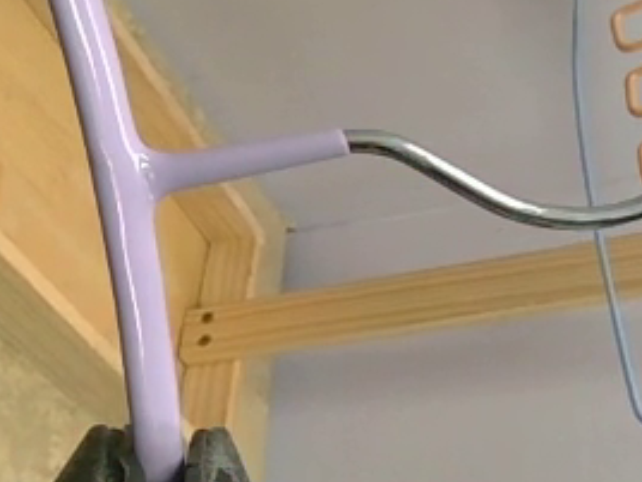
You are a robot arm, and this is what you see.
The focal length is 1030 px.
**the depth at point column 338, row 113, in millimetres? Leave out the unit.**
946

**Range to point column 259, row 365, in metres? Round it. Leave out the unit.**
1.00

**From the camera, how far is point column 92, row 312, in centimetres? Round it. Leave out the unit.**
72

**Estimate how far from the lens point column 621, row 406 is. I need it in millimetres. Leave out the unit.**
936

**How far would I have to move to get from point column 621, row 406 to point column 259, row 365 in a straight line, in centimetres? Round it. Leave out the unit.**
33

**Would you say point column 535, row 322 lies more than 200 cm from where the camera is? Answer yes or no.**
no

